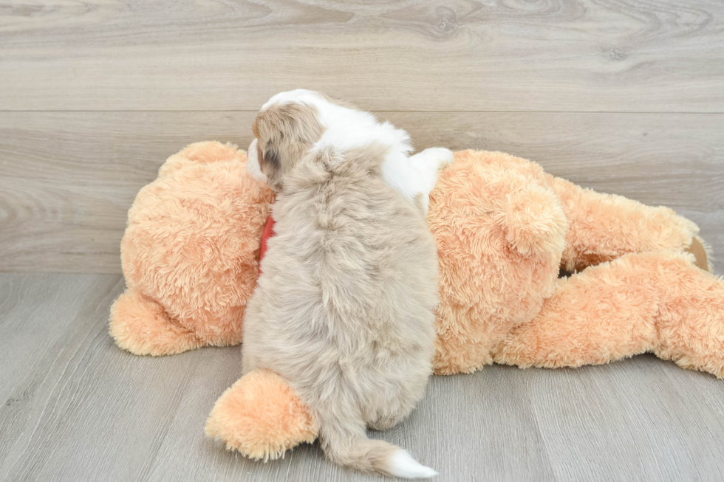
Operator: Set the gripper width for the teddy bear at (478, 280): how wide is it in centimeters?
Robot: Roughly 24.9 centimeters.
Operator: Compute the real length of the puppy at (346, 273). (Unit: centimeters)
Robot: 36.9 centimeters, roughly.
Operator: Width across the puppy at (346, 273), please. (Unit: centimeters)
Robot: Something like 17.6 centimeters.
Operator: How far apart are the teddy bear at (478, 280) and the puppy at (346, 273) in real space, point to point in centimeters?
Robot: My estimate is 16.6 centimeters.
Operator: i need the depth for the puppy at (346, 273)
(Unit: centimeters)
Robot: Maybe 71.1 centimeters.
